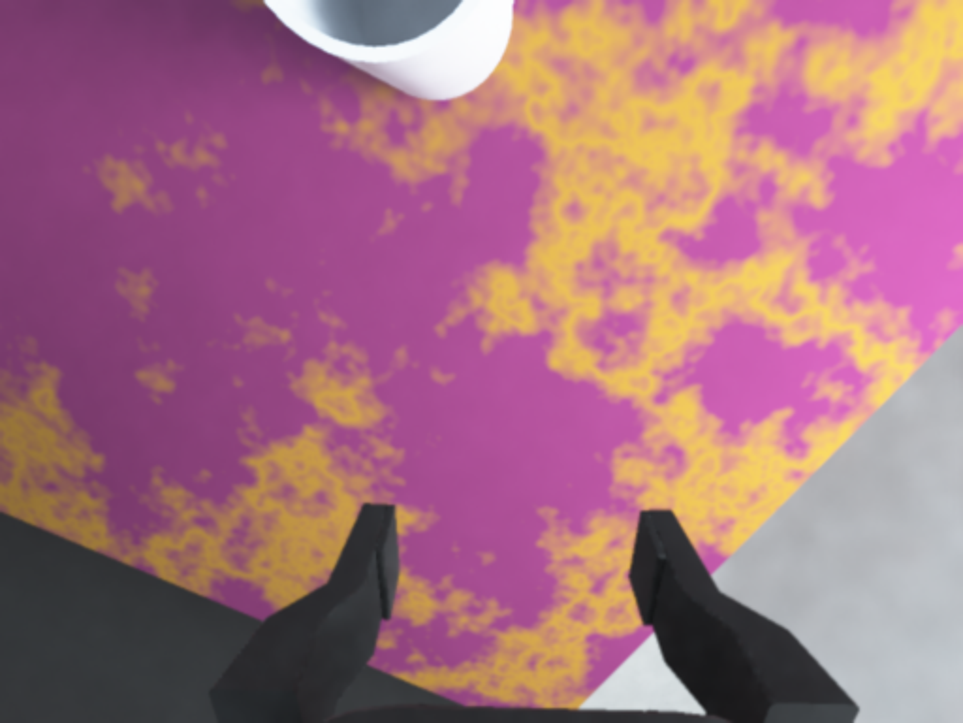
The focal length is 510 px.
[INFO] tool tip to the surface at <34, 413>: 324 millimetres
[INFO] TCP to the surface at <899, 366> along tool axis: 144 millimetres
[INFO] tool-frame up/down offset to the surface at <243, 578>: down by 182 millimetres
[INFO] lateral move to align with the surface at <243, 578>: left by 173 millimetres
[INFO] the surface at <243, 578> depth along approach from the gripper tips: 151 millimetres
